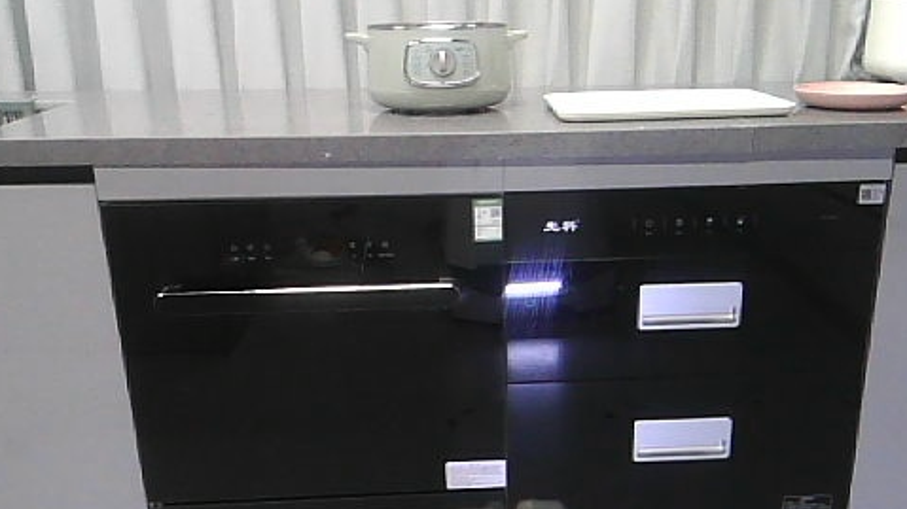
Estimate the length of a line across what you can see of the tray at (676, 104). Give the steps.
Physical size ≈ 38.5 cm
Endpoints: (550, 108), (792, 101)
Apparent size = √((792 − 550)² + (108 − 101)²) = 242 px
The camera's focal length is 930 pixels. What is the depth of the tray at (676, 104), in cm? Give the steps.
Depth = focal length × physical size ÷ apparent size = 930 × 38.5 ÷ 242 = 148.0 cm
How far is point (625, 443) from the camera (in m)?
1.549
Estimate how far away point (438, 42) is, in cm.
145.6
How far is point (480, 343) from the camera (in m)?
1.463
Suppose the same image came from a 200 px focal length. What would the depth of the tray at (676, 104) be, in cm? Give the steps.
Depth = focal length × physical size ÷ apparent size = 200 × 38.5 ÷ 242 = 31.8 cm
